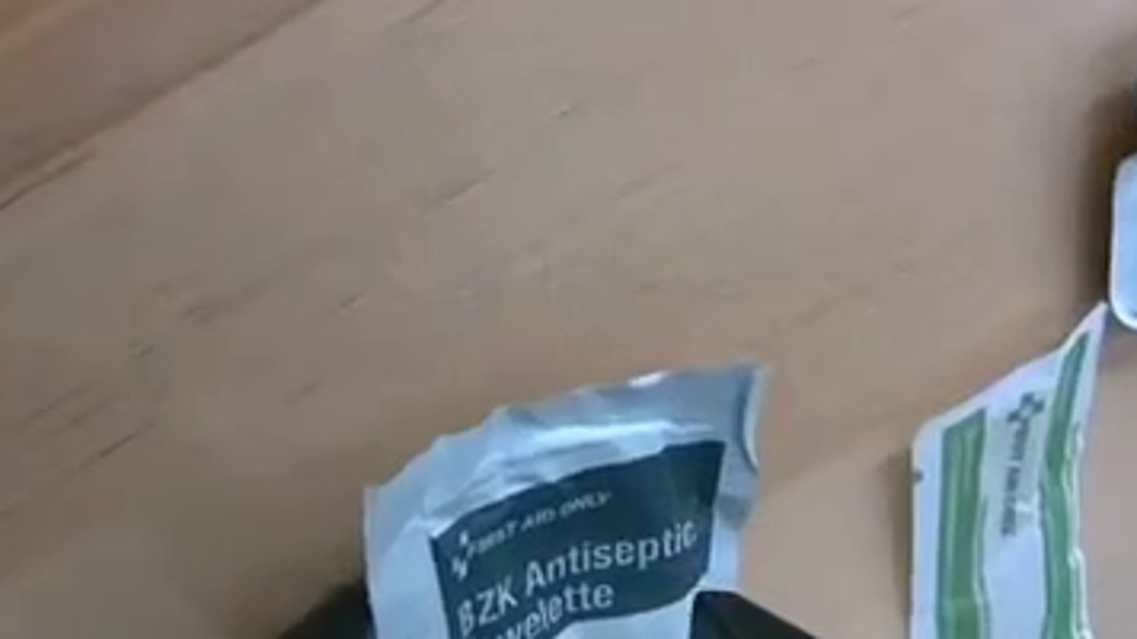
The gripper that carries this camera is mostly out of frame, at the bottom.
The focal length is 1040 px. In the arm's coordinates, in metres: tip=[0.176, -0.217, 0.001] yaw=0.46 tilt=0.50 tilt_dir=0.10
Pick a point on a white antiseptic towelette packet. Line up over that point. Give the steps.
White antiseptic towelette packet: at (566, 605)
Going straight down, the gripper lands at: (533, 636)
Gap right in the picture ≈ 0.000 m
Gap up in the picture ≈ 0.009 m
Picture right, in the arm's axes = (cos(yaw), sin(yaw)) = (cos(0.46), sin(0.46)) = (0.896, 0.444)
Picture up, in the arm's axes = (-sin(yaw), cos(yaw)) = (-0.444, 0.896)
Move = gap right * picture right + gap up * picture up = 0.000 * (0.896, 0.444) + 0.009 * (-0.444, 0.896) = (-0.004, 0.008) m
New position = tip + move = (0.176, -0.217) + (-0.004, 0.008) = (0.172, -0.209) m
Length of the move = sqrt((-0.004)^2 + 0.008^2) = 0.009 m
Lined up to begin with (within 0.02 m)? 0.009 < 0.02, so yes
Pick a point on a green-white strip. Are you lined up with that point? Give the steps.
Green-white strip: at (1007, 525)
Going straight down, the gripper lands at: (533, 636)
Gap right in the picture ≈ 0.069 m
Gap up in the picture ≈ -0.004 m
Picture right, in the arm's axes = (cos(yaw), sin(yaw)) = (cos(0.46), sin(0.46)) = (0.896, 0.444)
Picture up, in the arm's axes = (-sin(yaw), cos(yaw)) = (-0.444, 0.896)
Move = gap right * picture right + gap up * picture up = 0.069 * (0.896, 0.444) + (-0.004) * (-0.444, 0.896) = (0.064, 0.027) m
New position = tip + move = (0.176, -0.217) + (0.064, 0.027) = (0.240, -0.190) m
Length of the move = sqrt(0.064^2 + 0.027^2) = 0.069 m
Lined up (within 0.02 m)? 0.069 >= 0.02, so no
